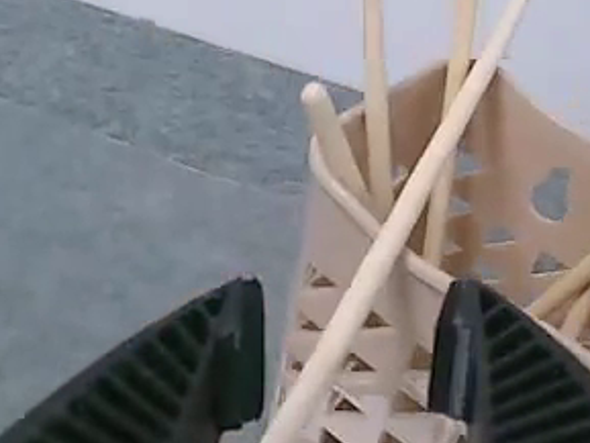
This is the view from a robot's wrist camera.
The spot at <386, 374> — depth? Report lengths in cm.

21.5 centimeters

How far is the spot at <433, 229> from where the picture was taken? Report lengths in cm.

24.0 centimeters

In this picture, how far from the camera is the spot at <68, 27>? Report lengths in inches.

18.7 inches

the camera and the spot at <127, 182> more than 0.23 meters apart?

yep

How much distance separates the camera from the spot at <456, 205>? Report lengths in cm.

26.7 centimeters

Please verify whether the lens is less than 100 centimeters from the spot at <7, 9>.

yep

